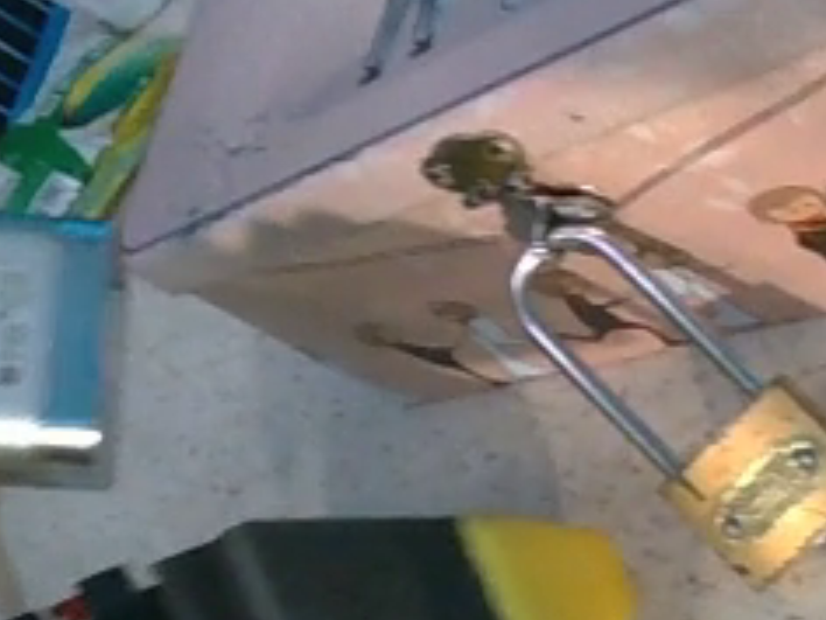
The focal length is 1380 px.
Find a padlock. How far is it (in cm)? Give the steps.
Position in the image: (771, 481)
Edge pixels: (532, 245), (824, 537)
Apparent size = √((824 - 532)² + (537 - 245)²) = 413 px
Real size ≈ 7.2 cm
Distance = focal length · real size / apparent size = 1380 · 7.2 / 413 = 24.1 cm
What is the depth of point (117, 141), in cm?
55.9
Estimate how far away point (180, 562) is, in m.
0.20
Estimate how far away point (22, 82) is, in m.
0.82
